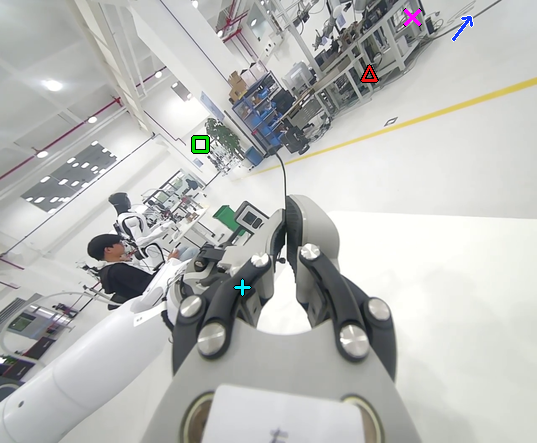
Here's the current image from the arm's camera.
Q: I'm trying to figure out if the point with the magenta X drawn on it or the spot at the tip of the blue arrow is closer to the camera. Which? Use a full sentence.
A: Of the point with the magenta X drawn on it and the spot at the tip of the blue arrow, the shallower in depth is the spot at the tip of the blue arrow.
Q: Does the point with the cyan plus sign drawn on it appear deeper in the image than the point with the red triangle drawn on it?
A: nope
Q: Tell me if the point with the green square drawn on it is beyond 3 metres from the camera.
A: yep
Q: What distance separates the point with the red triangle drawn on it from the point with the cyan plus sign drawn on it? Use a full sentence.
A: Taking depth into account, the point with the red triangle drawn on it and the point with the cyan plus sign drawn on it are 4.22 metres apart.
